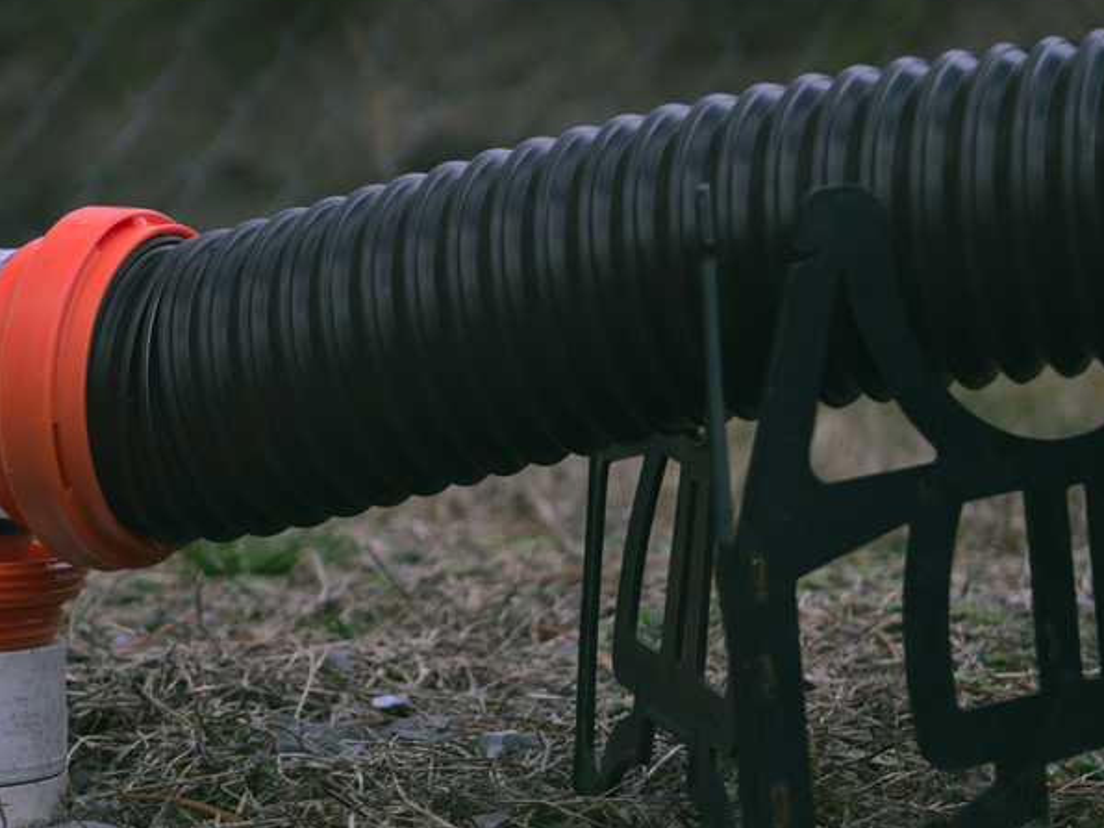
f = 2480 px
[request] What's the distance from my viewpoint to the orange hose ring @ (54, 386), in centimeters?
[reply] 73.4 cm.
